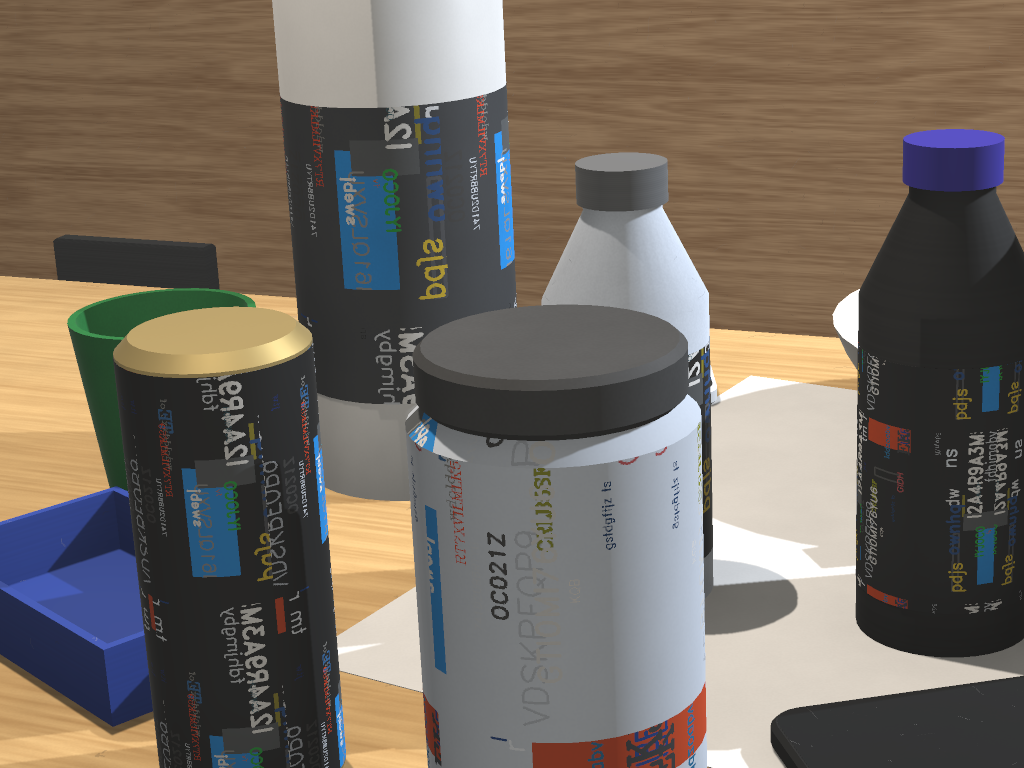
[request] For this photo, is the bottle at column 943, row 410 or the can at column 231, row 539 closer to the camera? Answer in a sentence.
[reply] For the bottle at column 943, row 410 versus the can at column 231, row 539, closer to the camera is the can.
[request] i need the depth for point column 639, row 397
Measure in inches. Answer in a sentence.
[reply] The picture puts point column 639, row 397 at a depth of 18.1 inches.
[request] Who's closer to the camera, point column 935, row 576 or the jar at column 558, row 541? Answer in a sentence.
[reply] Of point column 935, row 576 and the jar at column 558, row 541, the shallower in depth is the jar at column 558, row 541.
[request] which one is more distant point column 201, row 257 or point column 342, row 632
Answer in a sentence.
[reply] Seen from the camera, of point column 201, row 257 and point column 342, row 632 the further one is point column 201, row 257.
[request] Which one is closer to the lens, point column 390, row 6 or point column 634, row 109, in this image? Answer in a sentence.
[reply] Weighing point column 390, row 6 against point column 634, row 109 for camera distance, the nearer is point column 390, row 6.
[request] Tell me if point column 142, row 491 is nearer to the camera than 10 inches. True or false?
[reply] false
